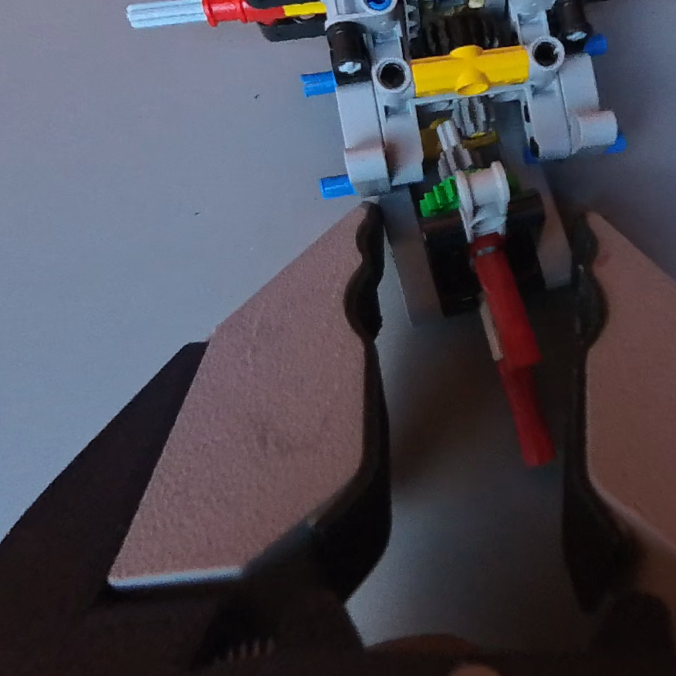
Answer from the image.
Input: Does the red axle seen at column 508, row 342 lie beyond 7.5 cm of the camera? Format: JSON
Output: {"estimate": true}
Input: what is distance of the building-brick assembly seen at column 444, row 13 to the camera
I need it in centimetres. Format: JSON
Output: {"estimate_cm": 13.1}
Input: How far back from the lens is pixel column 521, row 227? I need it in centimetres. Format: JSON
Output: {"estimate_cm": 12.3}
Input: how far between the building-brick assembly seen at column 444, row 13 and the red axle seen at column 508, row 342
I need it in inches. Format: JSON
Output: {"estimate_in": 3.0}
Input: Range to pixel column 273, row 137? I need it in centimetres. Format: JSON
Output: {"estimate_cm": 16.1}
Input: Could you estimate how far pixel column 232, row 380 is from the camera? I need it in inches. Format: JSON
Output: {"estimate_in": 3.7}
